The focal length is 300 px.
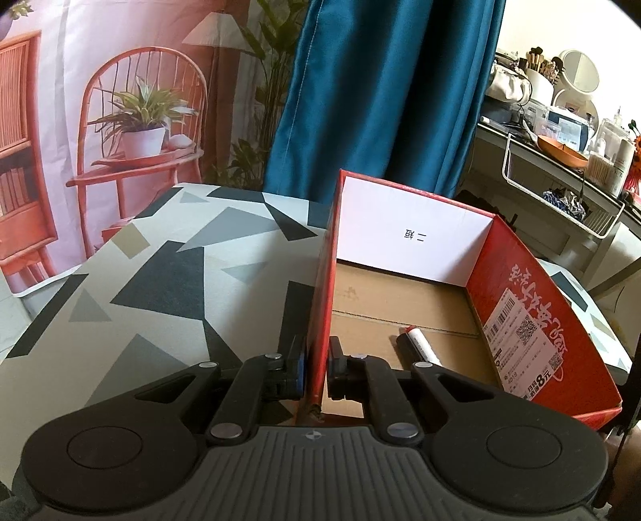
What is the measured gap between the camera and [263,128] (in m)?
1.06

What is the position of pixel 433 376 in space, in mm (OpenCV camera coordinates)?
(36, 32, 82)

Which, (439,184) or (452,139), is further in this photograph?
(439,184)

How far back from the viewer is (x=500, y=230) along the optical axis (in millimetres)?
339

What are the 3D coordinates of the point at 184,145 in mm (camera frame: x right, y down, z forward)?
(-431, -411, 840)

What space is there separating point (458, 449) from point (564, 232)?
1.36 m

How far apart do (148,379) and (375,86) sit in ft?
1.72

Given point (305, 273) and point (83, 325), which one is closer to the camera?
point (83, 325)

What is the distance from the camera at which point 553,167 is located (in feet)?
1.77

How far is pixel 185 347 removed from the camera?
0.26 meters

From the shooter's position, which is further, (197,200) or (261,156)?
(261,156)

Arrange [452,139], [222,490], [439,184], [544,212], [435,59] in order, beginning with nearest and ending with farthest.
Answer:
[222,490] < [435,59] < [452,139] < [439,184] < [544,212]

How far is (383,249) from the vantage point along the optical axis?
387mm

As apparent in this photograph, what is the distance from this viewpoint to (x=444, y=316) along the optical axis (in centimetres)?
35.8

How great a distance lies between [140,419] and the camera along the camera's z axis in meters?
0.06

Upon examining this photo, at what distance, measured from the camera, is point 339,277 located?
0.38m

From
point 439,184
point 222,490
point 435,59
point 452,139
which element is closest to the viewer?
point 222,490

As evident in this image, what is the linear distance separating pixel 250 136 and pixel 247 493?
45.62 inches

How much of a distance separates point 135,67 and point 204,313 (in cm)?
76.8

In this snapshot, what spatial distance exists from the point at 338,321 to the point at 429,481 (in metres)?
0.28

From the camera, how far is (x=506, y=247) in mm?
323

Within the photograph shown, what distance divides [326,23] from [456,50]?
0.25 meters

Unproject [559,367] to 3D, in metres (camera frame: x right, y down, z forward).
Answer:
(0.216, 0.085, 0.190)
